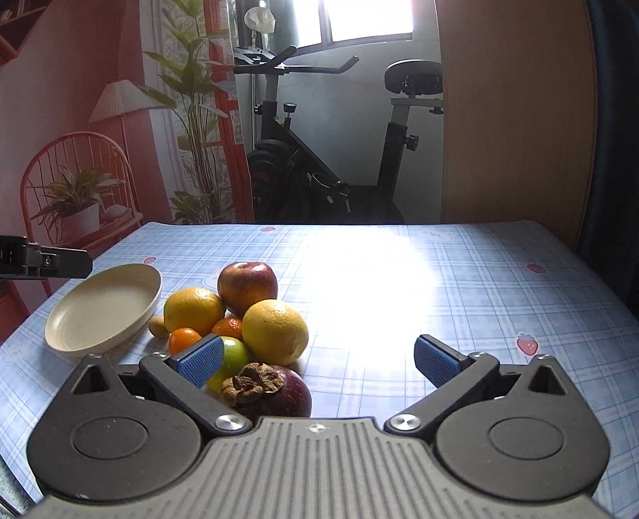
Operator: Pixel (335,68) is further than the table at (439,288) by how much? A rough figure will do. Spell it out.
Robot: seventy-eight centimetres
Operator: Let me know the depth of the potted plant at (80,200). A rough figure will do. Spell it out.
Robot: seventy centimetres
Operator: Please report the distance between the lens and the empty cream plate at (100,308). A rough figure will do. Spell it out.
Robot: thirty-four centimetres
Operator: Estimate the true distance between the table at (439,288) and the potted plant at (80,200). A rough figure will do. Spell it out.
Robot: ninety-eight centimetres
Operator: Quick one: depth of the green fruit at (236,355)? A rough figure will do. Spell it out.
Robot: twenty-two centimetres
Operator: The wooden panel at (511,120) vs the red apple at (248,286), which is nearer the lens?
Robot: the red apple
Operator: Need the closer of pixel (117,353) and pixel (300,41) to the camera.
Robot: pixel (117,353)
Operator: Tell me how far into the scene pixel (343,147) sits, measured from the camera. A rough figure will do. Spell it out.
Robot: one hundred thirty-four centimetres
